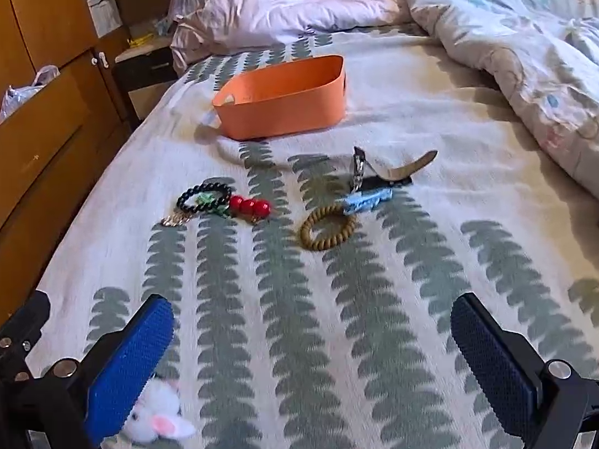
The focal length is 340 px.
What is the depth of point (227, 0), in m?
0.83
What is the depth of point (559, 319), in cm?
20.5
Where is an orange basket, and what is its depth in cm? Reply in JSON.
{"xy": [294, 97], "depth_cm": 43.5}
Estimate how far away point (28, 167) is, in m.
0.76
